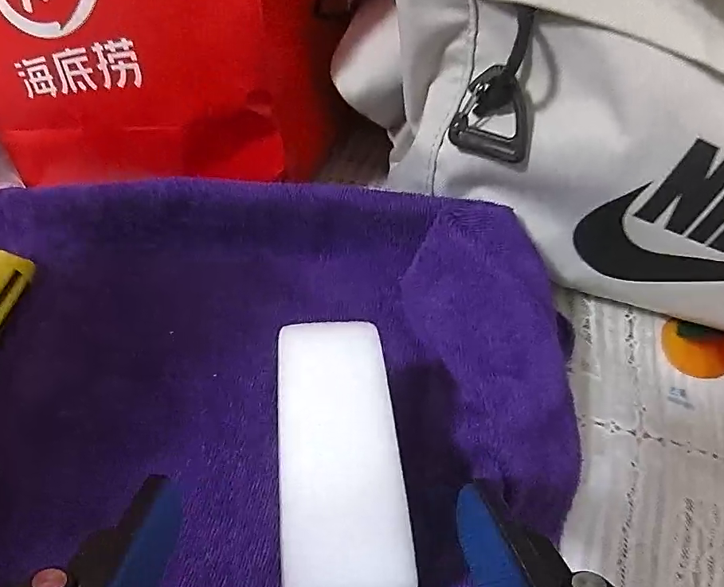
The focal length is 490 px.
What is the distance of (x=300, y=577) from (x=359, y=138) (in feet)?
0.848

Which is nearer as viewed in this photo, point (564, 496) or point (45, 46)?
point (564, 496)

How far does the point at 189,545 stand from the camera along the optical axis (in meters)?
0.142

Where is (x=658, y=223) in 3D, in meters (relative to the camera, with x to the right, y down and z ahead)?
(0.121, -0.032, 0.172)

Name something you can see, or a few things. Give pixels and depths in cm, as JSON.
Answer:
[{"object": "white Nike bag", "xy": [668, 135], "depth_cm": 15.3}, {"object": "red Haidilao bag", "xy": [142, 16], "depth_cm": 18.1}, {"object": "purple towel", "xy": [190, 310], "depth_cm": 20.9}, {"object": "white sponge block", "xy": [342, 477], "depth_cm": 10.9}]

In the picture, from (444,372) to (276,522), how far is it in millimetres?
77

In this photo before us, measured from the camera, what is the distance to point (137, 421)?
0.569 feet

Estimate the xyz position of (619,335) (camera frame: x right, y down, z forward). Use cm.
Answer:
(12.4, 1.6, 21.1)

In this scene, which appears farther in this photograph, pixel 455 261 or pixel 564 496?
pixel 455 261

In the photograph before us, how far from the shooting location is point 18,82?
220mm

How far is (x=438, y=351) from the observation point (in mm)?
172

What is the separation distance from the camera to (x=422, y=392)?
0.168 m

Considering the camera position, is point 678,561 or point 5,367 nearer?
point 678,561

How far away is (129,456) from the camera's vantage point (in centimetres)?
16.3

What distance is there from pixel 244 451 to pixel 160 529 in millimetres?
82

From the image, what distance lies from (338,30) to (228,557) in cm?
25.4

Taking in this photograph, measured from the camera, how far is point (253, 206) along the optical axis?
8.55 inches

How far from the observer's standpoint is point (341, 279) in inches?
8.51
